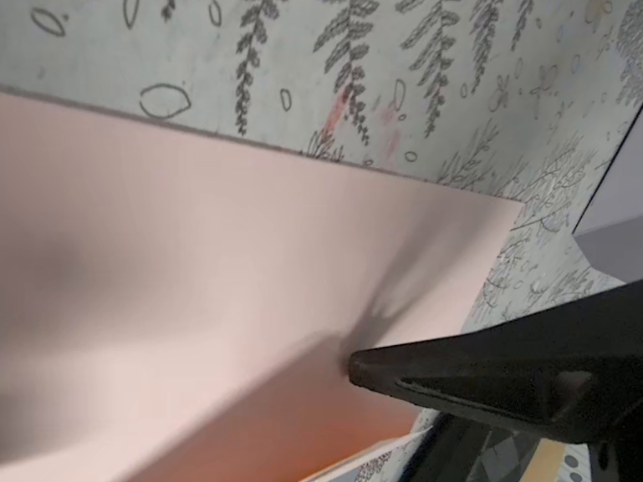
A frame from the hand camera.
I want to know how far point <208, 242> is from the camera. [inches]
4.4 in
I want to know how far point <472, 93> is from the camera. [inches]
6.8 in
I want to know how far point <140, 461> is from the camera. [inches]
4.9 in
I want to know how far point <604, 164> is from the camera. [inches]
12.4 in
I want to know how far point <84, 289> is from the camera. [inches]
3.6 in
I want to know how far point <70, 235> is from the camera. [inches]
3.3 in
